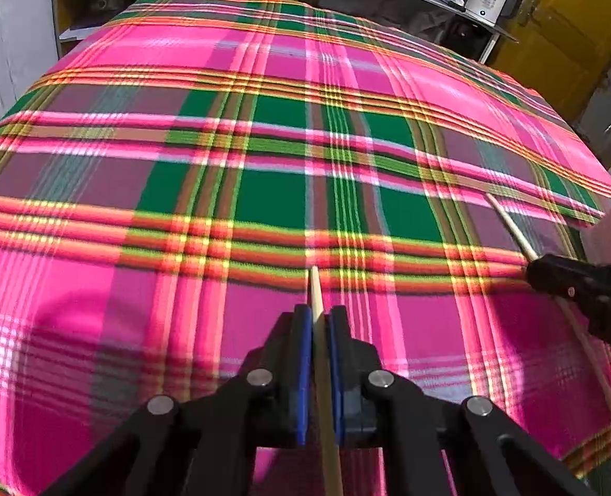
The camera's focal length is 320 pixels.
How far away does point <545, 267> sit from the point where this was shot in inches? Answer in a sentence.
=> I'd say 6.2 in.
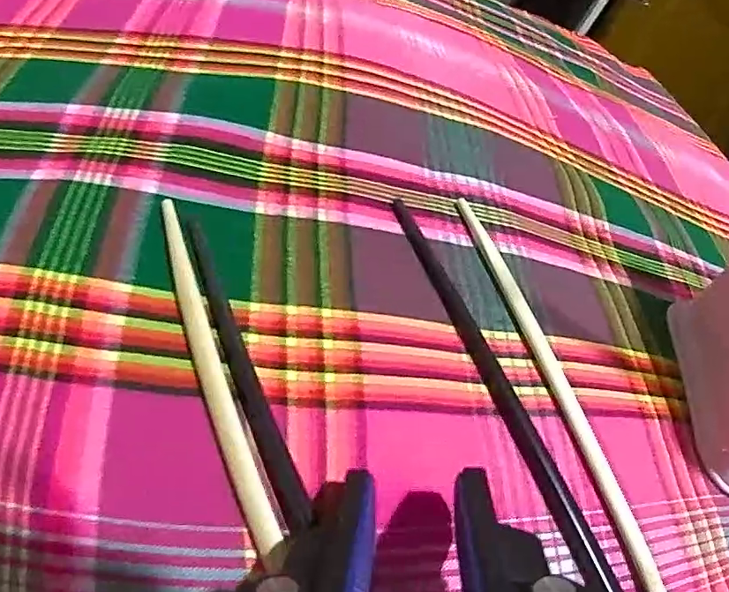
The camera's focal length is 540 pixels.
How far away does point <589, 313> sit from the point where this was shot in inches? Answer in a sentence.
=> I'd say 7.8 in.
